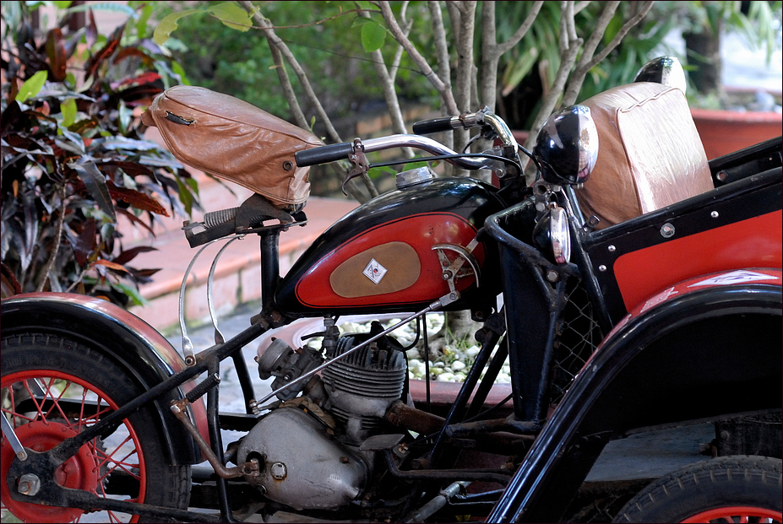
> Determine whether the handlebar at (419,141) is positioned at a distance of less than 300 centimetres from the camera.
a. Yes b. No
a
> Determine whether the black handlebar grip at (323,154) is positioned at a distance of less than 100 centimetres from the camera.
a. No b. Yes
a
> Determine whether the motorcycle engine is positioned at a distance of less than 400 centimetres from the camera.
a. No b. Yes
b
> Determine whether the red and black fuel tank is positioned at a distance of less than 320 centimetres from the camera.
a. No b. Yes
b
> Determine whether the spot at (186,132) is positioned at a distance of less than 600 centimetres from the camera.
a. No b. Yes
b
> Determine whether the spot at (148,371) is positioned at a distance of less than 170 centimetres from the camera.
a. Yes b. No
b
